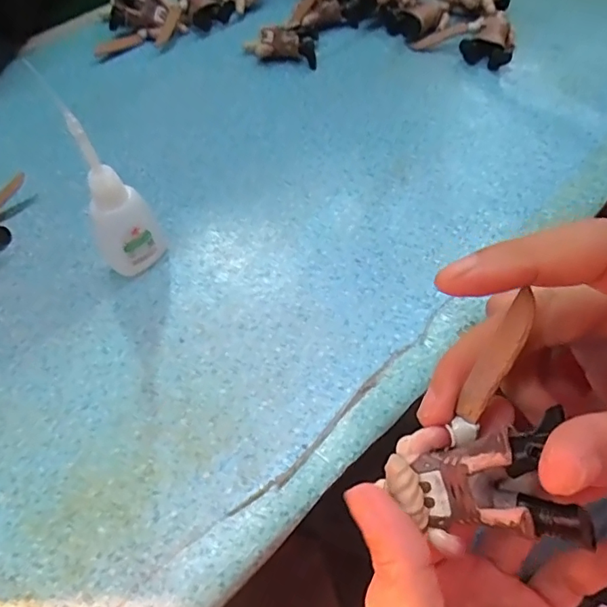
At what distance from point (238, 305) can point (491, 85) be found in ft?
0.87

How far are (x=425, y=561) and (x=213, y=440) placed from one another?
12.5cm

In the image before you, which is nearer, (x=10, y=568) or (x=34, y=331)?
(x=10, y=568)

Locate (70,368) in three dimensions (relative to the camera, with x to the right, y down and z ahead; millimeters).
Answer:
(-119, 33, 255)

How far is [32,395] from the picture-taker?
0.25m

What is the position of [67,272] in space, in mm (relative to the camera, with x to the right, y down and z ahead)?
(-136, -18, 287)

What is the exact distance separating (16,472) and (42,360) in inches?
2.25

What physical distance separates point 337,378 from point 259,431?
47 millimetres

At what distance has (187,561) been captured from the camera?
0.675ft

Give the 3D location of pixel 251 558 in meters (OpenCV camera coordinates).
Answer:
(-0.022, 0.106, 0.207)

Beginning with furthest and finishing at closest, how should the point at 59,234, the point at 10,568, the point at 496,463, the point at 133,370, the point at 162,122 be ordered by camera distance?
1. the point at 162,122
2. the point at 59,234
3. the point at 133,370
4. the point at 10,568
5. the point at 496,463

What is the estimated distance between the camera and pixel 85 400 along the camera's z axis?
0.25m

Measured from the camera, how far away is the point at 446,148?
0.34 metres

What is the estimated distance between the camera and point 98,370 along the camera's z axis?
25.4 cm

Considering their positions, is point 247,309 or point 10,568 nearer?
point 10,568

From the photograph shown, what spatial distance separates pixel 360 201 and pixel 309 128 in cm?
8.0

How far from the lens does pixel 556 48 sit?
0.40m

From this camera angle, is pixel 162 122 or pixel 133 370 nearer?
pixel 133 370

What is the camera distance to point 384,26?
1.350 ft

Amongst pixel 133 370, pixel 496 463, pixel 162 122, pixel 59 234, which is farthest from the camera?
pixel 162 122

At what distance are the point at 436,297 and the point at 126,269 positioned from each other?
17.4cm

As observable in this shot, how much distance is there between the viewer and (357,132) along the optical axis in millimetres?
350

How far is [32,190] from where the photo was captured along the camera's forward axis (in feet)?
1.06
